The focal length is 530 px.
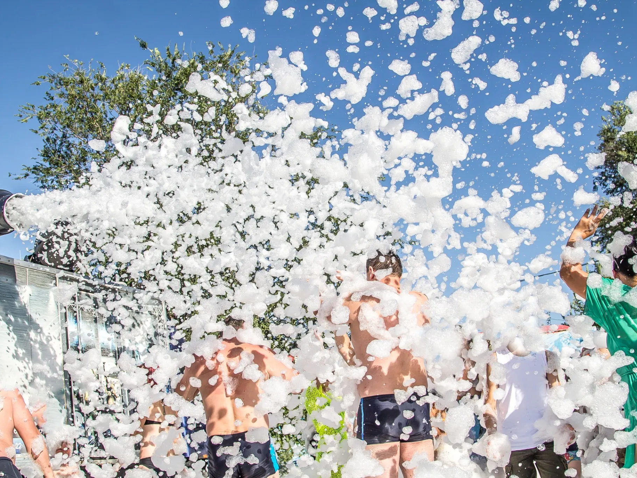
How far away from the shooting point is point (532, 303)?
11.7ft

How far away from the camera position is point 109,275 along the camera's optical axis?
9277mm

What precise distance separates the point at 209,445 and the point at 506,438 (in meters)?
1.97

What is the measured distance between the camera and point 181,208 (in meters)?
7.46

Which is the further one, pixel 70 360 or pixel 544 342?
pixel 70 360

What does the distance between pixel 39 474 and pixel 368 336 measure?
258cm

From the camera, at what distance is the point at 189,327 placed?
21.6 feet

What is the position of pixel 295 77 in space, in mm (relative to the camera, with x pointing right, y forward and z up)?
(-197, 4570, 1391)

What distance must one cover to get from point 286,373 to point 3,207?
3.10 m

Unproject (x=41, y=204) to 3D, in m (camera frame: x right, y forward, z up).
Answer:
(-2.86, 5.54, 0.35)

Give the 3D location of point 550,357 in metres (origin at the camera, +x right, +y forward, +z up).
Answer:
(1.59, 3.57, -0.81)

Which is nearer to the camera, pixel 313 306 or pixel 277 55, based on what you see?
pixel 313 306

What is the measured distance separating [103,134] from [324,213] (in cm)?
564

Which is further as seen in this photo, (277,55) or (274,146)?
(274,146)

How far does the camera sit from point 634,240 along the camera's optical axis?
2688mm

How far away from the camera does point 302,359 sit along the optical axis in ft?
12.8

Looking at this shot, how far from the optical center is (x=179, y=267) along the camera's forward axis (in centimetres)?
830

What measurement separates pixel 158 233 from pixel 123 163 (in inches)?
112

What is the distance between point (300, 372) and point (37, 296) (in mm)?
2469

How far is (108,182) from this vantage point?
325 inches

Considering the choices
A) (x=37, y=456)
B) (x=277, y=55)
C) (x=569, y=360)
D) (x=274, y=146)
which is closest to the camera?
(x=37, y=456)

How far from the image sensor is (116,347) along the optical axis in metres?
5.42

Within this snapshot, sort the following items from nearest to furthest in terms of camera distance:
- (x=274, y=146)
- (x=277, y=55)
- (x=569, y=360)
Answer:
(x=569, y=360)
(x=277, y=55)
(x=274, y=146)
